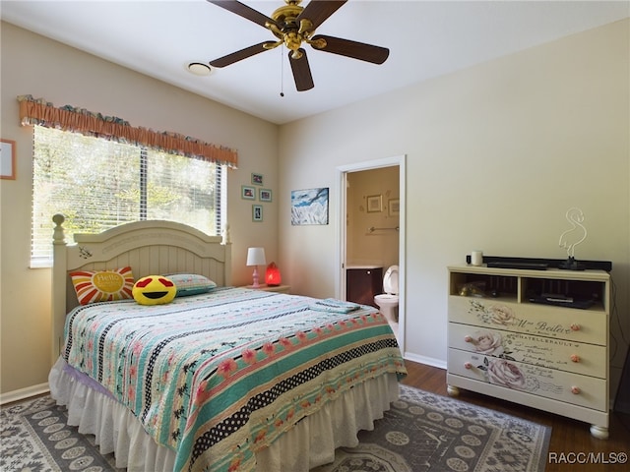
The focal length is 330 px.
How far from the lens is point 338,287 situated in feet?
12.6

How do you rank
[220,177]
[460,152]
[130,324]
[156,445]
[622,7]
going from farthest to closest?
[220,177] > [460,152] > [622,7] > [130,324] > [156,445]

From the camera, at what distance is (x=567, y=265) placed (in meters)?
2.22

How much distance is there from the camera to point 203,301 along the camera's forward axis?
99.0 inches

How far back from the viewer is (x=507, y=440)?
1938 millimetres

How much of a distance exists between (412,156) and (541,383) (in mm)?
2127

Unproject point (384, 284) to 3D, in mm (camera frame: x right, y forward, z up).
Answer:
(959, 4531, -673)

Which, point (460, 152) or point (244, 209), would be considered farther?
point (244, 209)

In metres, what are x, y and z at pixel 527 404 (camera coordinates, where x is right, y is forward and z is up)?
(1.41, 2.19, -1.13)

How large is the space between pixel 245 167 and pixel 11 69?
214 centimetres

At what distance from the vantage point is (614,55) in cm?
232

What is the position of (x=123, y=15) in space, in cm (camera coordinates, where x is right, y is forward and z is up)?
(-132, 226, 152)

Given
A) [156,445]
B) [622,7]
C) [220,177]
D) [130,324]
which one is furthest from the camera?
[220,177]

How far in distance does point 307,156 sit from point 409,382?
9.05ft

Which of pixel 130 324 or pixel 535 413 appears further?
pixel 535 413

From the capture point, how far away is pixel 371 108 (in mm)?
3541

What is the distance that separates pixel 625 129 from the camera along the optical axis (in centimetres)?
228

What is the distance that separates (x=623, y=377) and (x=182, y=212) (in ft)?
12.6

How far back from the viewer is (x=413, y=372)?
2969 mm

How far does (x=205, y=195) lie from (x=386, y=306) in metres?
2.62

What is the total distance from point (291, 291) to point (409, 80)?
2.78 metres

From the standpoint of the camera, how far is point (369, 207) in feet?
17.2
